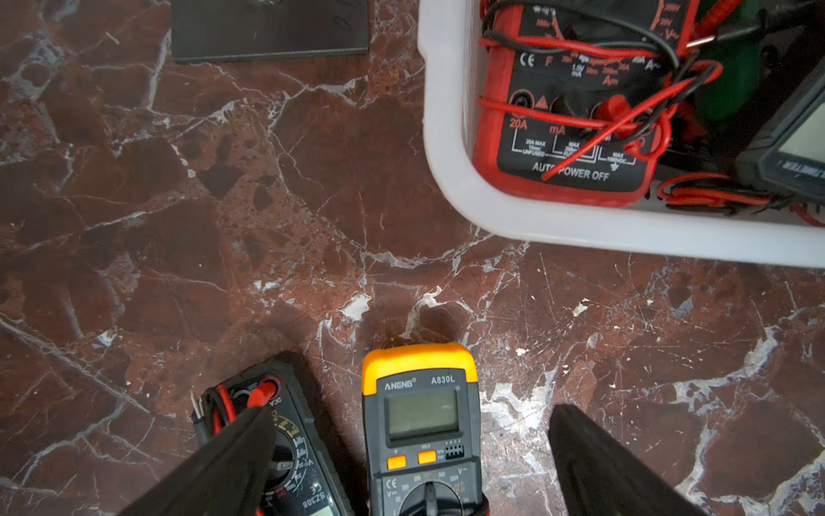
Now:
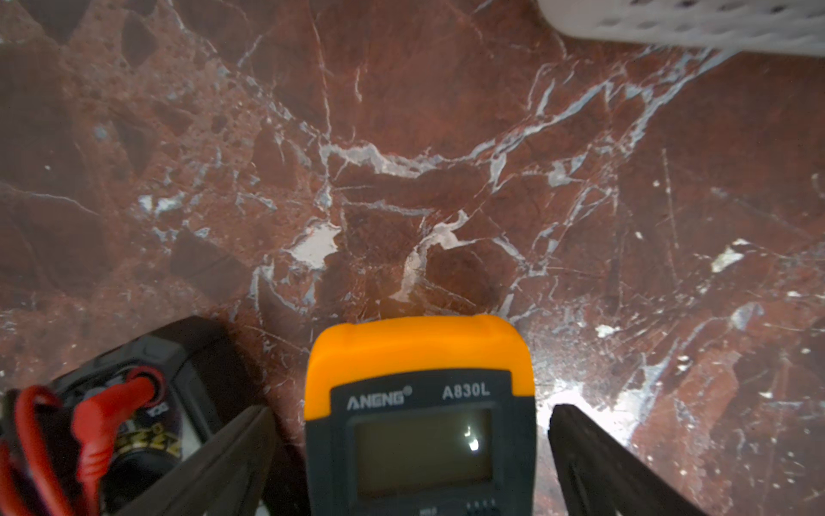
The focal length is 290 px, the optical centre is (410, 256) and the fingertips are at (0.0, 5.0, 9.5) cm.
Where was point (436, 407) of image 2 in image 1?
[428, 389]
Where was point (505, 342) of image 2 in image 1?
[462, 354]
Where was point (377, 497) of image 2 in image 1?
[399, 439]
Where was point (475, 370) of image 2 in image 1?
[447, 369]
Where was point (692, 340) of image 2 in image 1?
[568, 355]
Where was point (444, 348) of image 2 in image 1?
[431, 358]
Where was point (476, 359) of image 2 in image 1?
[447, 363]
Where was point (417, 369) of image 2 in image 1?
[418, 368]
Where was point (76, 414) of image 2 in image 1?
[249, 396]
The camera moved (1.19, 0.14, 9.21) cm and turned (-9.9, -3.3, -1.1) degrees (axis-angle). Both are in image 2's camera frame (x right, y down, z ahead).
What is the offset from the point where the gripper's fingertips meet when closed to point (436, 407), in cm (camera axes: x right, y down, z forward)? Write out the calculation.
Same point in image 1: (428, 389)
Lens distortion: small
Corrected for the turn = (428, 389) rotated by (9.9, 3.3, 1.1) degrees = (441, 333)
Disparity in y = 333 - 407 = -74 px
Pixels from centre = 333 - 256 = 77 px
Depth = (focal length × move down - pixels from centre × move ahead) / disparity = (290 × 0.14 - 77 × 9.21) / (-74) = (40.6 - 709.17) / (-74) = -668.57 / (-74) = 9.0 cm
Right of the camera ≈ 0.8 cm
Down from the camera ≈ 4.4 cm
Offset = (right, down, depth) - fingertips = (0.8, 4.4, 9.0) - (0.0, 5.0, 9.5) = (0.8, -0.6, -0.5) cm
Between the fingers? yes
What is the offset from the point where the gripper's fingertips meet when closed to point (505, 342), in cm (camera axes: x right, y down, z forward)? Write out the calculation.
Same point in image 1: (462, 354)
Lens distortion: small, but non-square pixels can throw off triangulation
Depth by eye ≈ 8.6 cm
Right of the camera = (x - centre x) × depth / focal length = (505 - 410) × 8.6 / 290 = 2.8 cm
Down from the camera = (y - centre y) × depth / focal length = (342 - 256) × 8.6 / 290 = 2.6 cm
Offset = (right, down, depth) - fingertips = (2.8, 2.6, 8.6) - (0.0, 5.0, 9.5) = (2.8, -2.4, -0.9) cm
Between the fingers? no
